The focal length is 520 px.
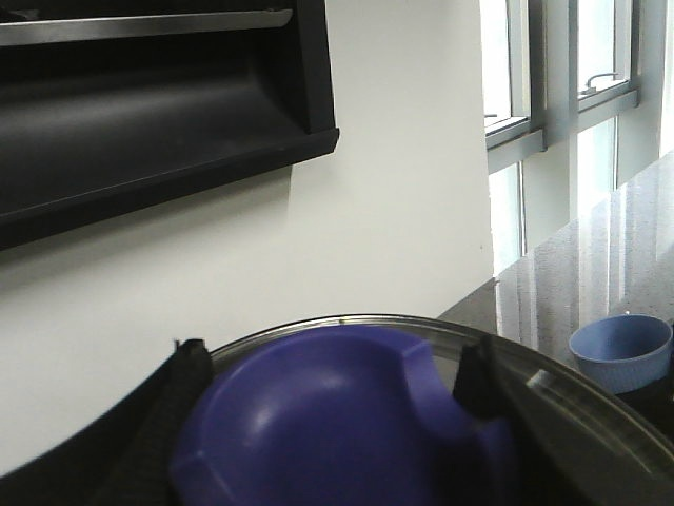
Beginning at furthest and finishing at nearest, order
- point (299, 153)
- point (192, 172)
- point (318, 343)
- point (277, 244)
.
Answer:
point (277, 244)
point (299, 153)
point (192, 172)
point (318, 343)

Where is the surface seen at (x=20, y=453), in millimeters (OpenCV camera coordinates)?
(-245, 171, 404)

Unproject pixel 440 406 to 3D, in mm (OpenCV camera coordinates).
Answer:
(19, 33, 98)

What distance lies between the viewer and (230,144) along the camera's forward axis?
1.420 ft

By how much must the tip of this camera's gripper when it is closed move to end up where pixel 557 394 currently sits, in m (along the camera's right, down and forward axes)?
(0.067, 0.016, 0.041)

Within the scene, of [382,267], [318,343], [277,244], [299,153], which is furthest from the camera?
[382,267]

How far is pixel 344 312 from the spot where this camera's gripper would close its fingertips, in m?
0.525

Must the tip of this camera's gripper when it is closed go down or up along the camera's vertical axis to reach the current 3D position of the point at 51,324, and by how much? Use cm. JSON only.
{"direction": "down", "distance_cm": 3.8}

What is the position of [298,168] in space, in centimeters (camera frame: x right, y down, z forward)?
(-4.2, -6.8, 55.3)

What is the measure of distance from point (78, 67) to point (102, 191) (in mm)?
93

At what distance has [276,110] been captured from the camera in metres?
0.476

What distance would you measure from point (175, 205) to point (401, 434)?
405 millimetres

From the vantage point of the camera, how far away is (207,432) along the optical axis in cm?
9.1

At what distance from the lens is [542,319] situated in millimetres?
730

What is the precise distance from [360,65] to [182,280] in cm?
30.7

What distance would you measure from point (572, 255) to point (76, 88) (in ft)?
2.675

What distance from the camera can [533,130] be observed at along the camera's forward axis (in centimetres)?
156.6

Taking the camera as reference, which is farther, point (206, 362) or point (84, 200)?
point (84, 200)

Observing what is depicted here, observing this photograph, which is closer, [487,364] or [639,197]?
[487,364]

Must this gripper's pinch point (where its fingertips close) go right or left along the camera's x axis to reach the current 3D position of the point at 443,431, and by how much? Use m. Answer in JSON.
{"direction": "right", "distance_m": 0.019}

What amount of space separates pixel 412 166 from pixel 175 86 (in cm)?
34.9

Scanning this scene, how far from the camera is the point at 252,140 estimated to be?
0.447m

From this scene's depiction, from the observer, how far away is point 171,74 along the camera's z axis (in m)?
0.420

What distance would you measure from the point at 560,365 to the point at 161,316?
0.383 m

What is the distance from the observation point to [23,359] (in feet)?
1.302

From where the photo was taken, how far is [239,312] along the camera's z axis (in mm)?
527

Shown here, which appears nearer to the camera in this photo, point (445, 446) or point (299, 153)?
point (445, 446)
